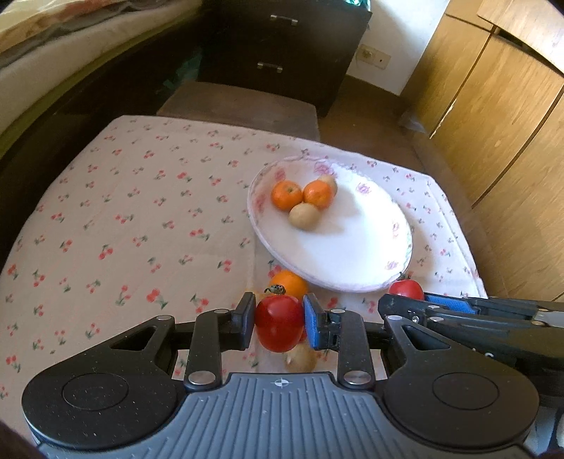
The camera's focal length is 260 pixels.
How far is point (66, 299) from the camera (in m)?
0.17
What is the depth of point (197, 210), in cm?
26.4
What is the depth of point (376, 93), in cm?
120.0
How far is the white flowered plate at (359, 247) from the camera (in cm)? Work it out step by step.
Real size ≈ 17.8 cm
Edge pixels: (250, 185), (407, 264)
Size in pixels = √((407 − 250)² + (264 − 185)²) = 176 px
Distance from the camera = focal length × real size / size in pixels = 260 × 17.8 / 176 = 26.3 cm
